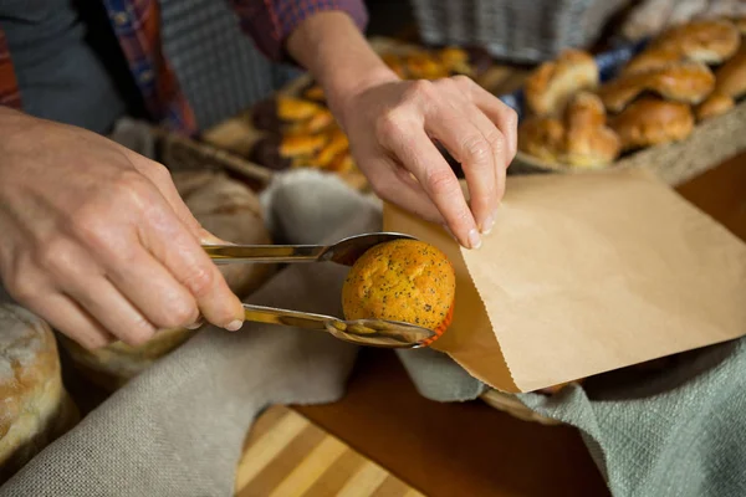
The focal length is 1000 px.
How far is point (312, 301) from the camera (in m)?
0.646
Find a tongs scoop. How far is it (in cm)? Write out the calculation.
Position in the image: (326, 322)
Edge pixels: (207, 245), (433, 339)
Apparent span = sqrt((433 - 207)**2 + (339 - 245)**2) = 245 px
Actual span ~ 13.6 cm
Depth = focal length * actual span / apparent span = 1000 * 13.6 / 245 = 55.5 cm
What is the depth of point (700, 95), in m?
0.851
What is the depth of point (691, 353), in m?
0.615
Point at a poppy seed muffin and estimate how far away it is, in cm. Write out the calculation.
Position in the image: (402, 285)
Edge pixels: (345, 283), (455, 287)
Apparent span = sqrt((455 - 345)**2 + (287 - 283)**2) = 110 px
Actual span ~ 6.4 cm
Depth = focal length * actual span / apparent span = 1000 * 6.4 / 110 = 58.2 cm
